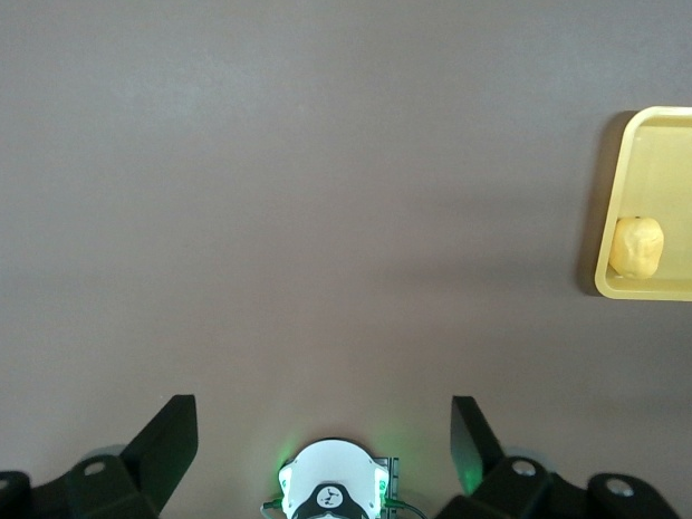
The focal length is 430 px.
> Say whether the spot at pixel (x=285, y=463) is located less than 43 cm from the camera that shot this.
No.
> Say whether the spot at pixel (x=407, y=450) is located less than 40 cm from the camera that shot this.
No.
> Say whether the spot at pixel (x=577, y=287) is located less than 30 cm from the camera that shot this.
No.
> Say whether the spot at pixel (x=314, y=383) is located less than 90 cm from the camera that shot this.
Yes.
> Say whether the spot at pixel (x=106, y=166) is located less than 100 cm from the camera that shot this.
Yes.
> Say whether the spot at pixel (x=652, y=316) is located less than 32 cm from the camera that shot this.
No.
